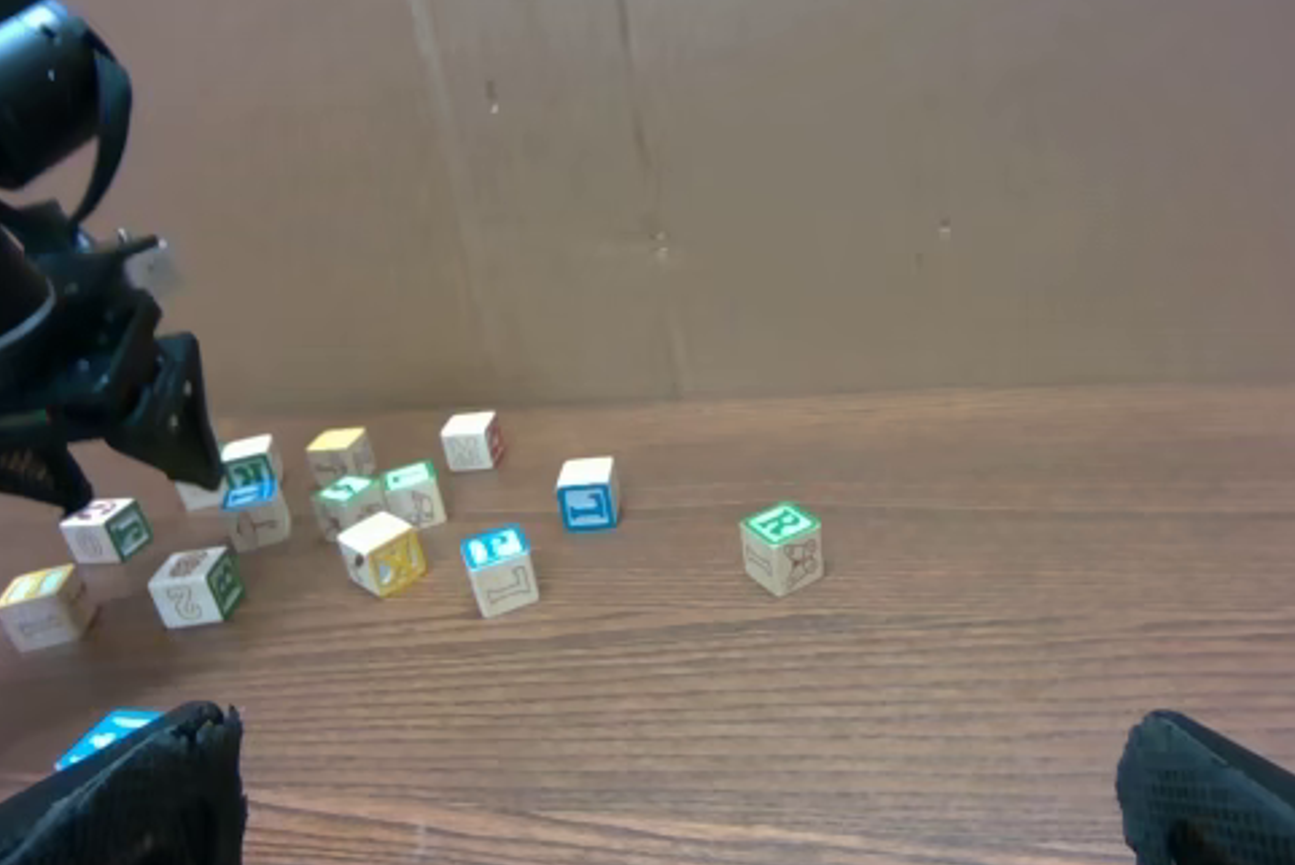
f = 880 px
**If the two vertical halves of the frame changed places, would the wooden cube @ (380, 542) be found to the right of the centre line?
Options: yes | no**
yes

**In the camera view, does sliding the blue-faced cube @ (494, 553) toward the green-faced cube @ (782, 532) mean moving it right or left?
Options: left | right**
right

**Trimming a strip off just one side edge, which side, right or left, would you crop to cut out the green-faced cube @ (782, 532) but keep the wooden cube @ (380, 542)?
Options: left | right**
right

